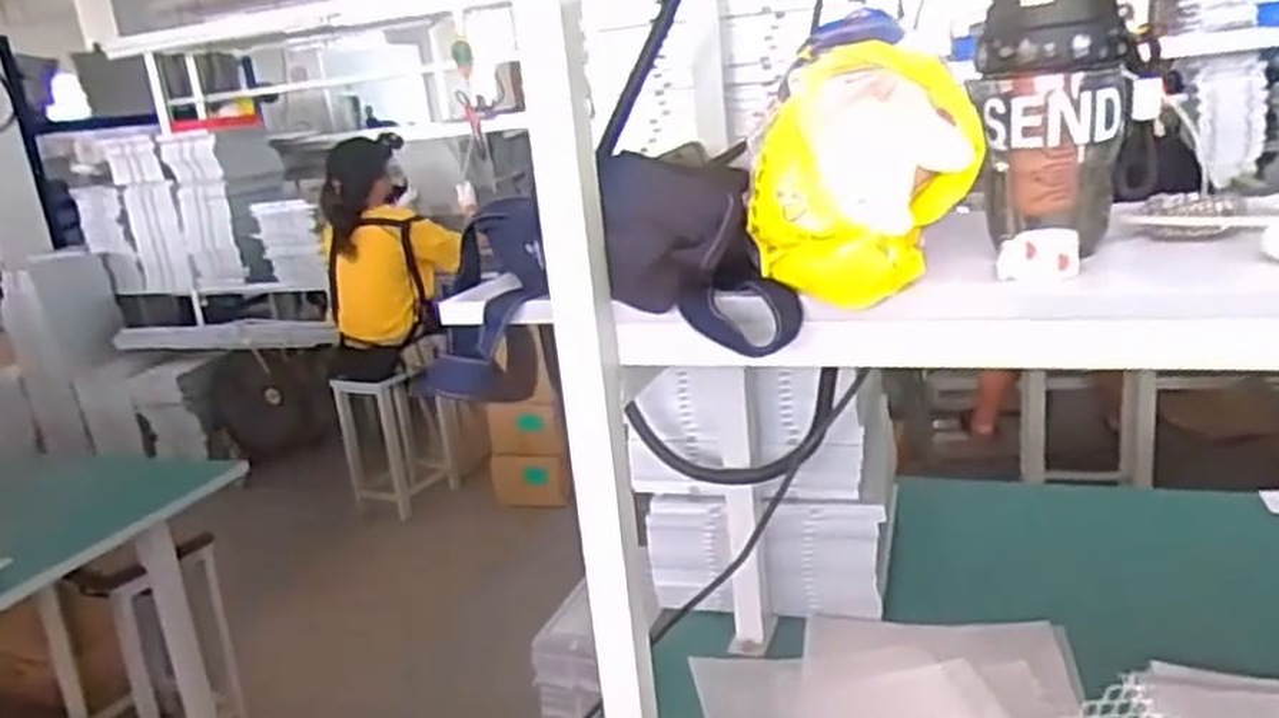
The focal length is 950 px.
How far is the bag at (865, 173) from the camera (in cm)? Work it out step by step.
Opposite edges: (867, 41), (867, 307)
True size ~ 15.6 cm
Size in the image = 307 - 41 = 266 px
Distance from the camera = focal length * true size / size in the image = 950 * 15.6 / 266 = 55.7 cm
